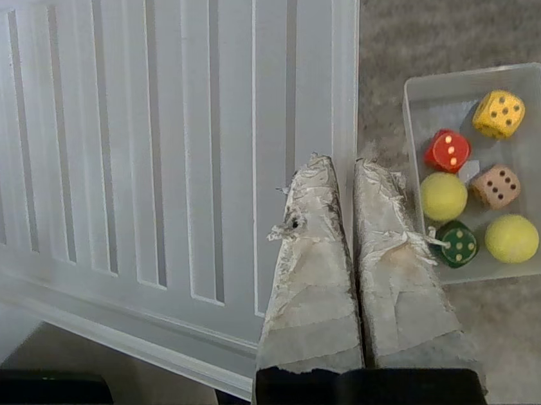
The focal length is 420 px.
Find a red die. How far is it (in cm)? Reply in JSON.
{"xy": [446, 150], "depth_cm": 55.4}
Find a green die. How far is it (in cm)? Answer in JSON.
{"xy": [457, 243], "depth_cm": 55.0}
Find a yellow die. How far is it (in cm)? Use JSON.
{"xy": [498, 114], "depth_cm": 55.0}
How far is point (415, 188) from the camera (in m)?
0.580
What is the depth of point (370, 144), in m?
0.616
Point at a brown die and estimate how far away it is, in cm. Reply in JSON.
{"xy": [495, 187], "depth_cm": 55.2}
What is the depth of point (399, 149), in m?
0.613
